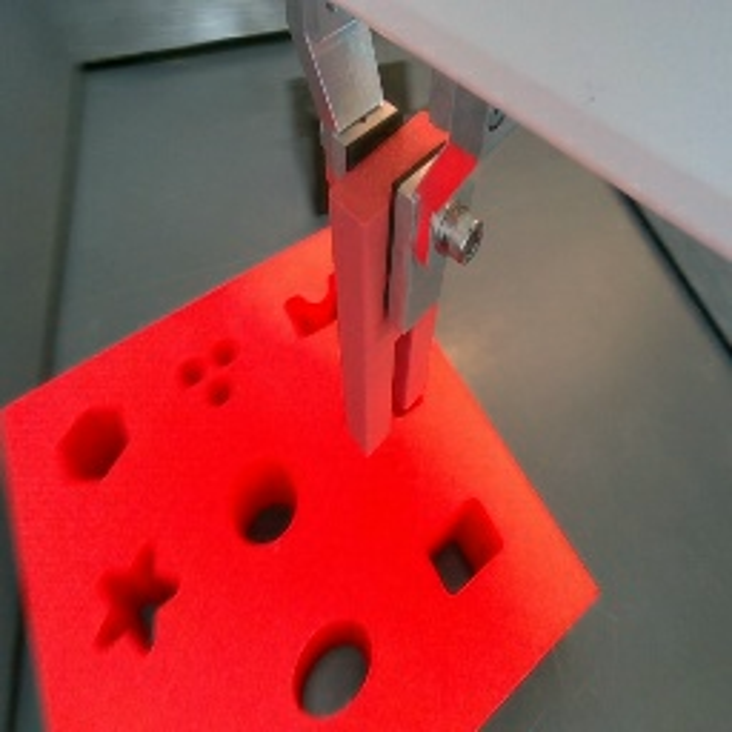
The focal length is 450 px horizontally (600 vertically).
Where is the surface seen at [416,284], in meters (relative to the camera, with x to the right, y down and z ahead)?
(0.017, -0.019, 0.132)

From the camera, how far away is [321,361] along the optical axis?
0.871 feet

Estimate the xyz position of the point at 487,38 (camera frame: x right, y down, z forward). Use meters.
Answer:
(0.021, -0.041, 0.073)

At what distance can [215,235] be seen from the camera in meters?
0.38

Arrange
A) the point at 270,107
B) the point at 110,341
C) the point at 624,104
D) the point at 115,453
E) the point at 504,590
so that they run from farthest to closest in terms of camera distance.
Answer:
the point at 270,107
the point at 110,341
the point at 115,453
the point at 504,590
the point at 624,104

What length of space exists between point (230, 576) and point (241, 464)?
0.142 ft

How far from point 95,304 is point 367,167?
29.7 centimetres

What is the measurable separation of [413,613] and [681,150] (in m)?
0.18

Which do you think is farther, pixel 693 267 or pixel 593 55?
pixel 693 267

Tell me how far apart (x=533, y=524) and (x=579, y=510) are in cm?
7.7

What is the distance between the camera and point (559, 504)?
11.20 inches

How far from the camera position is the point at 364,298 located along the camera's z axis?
131mm

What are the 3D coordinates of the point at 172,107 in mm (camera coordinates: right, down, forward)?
(-188, -201, 453)

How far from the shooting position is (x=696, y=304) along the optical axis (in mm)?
361

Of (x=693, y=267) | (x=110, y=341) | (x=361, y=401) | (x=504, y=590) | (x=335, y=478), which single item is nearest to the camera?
(x=361, y=401)

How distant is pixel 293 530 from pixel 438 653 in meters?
0.08

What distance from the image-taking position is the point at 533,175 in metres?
0.42

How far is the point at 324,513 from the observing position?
0.23 meters

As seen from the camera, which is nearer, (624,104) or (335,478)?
(624,104)

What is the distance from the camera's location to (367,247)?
12.0 centimetres

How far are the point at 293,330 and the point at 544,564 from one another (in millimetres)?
169

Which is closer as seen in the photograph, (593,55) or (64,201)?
(593,55)

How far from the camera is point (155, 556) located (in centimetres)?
21.4
